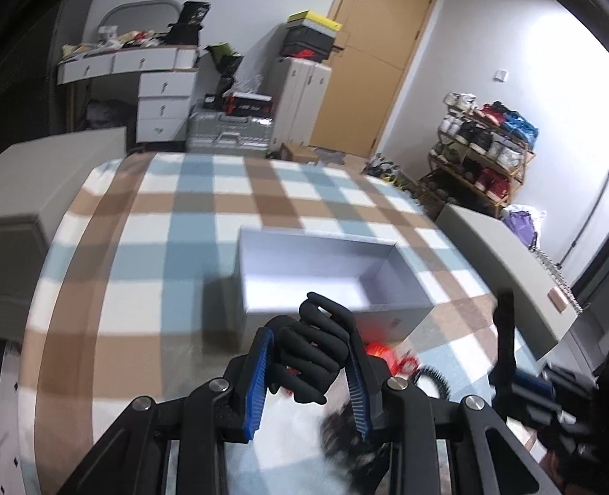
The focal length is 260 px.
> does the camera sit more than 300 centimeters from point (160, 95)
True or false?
False
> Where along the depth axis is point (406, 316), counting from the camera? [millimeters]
228
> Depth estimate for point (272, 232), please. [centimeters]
24.8
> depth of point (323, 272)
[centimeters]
30.0
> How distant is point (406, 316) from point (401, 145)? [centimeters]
240.8
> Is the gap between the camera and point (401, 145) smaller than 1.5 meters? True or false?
False
